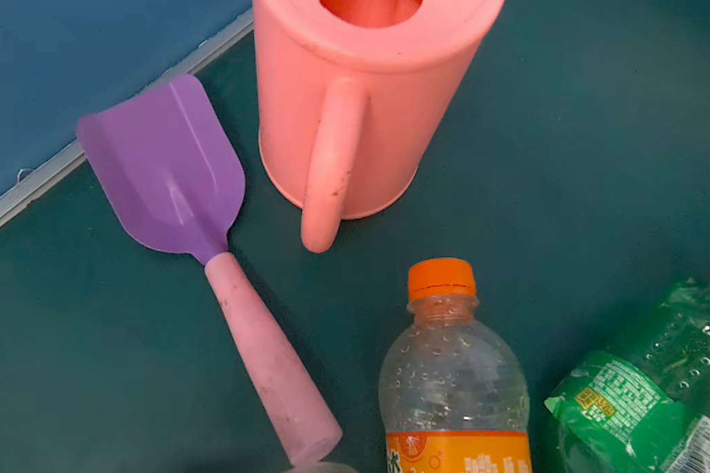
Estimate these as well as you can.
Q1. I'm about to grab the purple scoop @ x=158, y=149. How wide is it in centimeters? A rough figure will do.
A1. About 7 cm

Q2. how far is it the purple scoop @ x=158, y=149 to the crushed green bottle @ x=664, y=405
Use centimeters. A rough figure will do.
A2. About 27 cm

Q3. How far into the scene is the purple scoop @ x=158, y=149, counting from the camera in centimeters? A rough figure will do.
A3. About 25 cm

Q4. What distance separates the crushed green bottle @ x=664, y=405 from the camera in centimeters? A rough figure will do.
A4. About 20 cm

